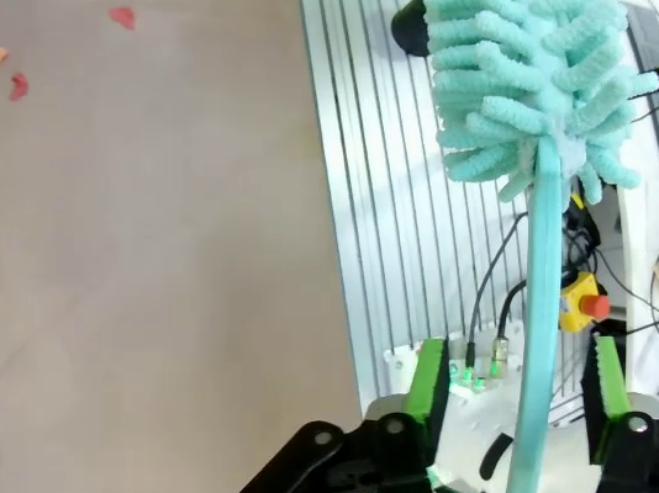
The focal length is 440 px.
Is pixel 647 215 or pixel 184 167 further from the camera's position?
pixel 647 215

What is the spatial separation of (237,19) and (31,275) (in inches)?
13.04

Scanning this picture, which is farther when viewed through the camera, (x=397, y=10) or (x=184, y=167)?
(x=397, y=10)

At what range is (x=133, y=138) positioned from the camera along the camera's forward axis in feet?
1.248

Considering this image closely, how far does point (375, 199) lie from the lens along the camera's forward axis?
500 mm

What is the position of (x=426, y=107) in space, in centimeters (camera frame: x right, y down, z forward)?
(12.3, -17.7, 54.0)

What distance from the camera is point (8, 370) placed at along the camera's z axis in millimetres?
311

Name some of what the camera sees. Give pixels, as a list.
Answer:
- handle (531,345)

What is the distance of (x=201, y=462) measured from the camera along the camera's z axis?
376 millimetres

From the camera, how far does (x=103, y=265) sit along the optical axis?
35.9 centimetres

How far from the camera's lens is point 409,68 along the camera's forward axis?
533 millimetres

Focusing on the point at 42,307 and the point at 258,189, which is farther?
the point at 258,189

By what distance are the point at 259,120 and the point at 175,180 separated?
10.6cm

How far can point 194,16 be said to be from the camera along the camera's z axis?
0.412 metres

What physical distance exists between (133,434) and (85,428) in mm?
45

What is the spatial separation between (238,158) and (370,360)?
262 mm

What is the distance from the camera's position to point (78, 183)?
355mm

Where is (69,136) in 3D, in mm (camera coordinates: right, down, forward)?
(-238, -103, 354)
